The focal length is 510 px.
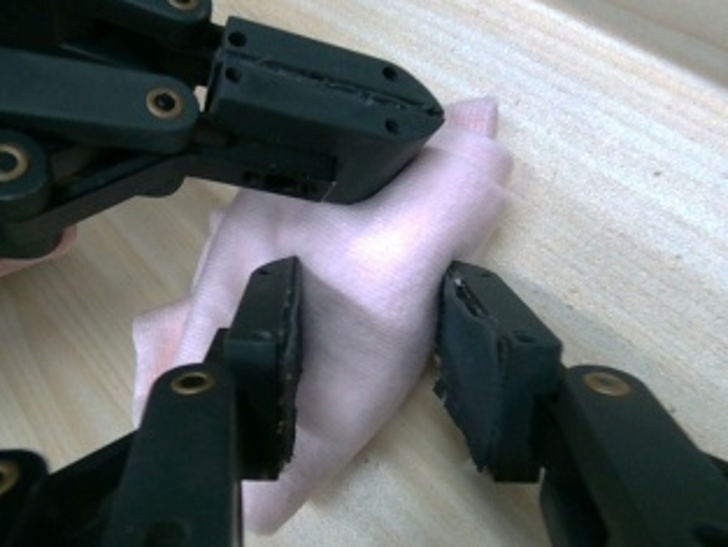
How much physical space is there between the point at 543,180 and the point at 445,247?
0.04 metres

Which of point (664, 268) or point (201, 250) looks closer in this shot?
point (664, 268)

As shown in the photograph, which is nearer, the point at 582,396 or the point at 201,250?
the point at 582,396

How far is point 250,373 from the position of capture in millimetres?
66

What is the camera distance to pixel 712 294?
0.335 ft

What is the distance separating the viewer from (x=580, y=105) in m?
0.12

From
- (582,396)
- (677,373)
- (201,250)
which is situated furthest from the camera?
(201,250)

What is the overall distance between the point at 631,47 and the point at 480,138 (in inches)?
2.07

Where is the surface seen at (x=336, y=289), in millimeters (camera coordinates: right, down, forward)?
(-5, 3, 88)

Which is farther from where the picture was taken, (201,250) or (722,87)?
(201,250)

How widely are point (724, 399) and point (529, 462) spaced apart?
5.3 cm

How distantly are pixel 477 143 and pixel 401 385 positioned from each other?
0.04m

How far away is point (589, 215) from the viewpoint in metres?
0.11

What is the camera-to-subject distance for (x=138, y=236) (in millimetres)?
142

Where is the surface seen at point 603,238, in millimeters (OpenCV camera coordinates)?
(50, -7, 109)

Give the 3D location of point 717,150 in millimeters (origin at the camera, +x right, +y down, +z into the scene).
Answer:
(71, -25, 107)

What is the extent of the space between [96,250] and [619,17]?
150mm

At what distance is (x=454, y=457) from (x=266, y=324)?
0.06m

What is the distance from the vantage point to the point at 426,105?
0.09 meters

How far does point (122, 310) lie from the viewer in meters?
0.14

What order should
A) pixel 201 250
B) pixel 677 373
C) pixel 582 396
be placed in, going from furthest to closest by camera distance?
pixel 201 250 → pixel 677 373 → pixel 582 396

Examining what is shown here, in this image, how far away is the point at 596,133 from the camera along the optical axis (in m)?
0.11

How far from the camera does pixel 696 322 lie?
102 millimetres
